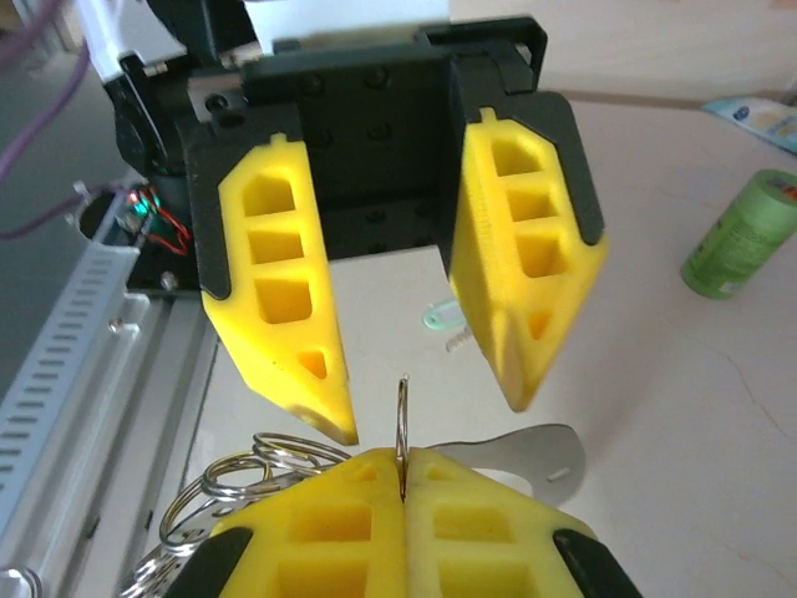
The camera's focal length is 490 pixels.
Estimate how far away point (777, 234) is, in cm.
37.2
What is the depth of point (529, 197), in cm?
11.2
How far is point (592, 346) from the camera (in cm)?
39.2
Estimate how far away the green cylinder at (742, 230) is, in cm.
37.1
